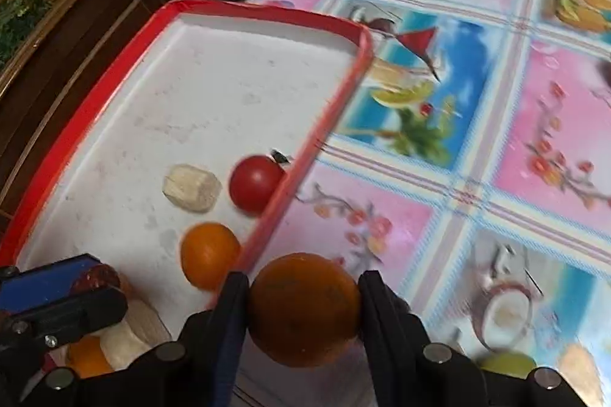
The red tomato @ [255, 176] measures 2.6 centimeters across.
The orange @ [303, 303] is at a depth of 10.0 centimeters.
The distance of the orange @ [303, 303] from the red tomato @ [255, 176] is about 10.6 centimeters.
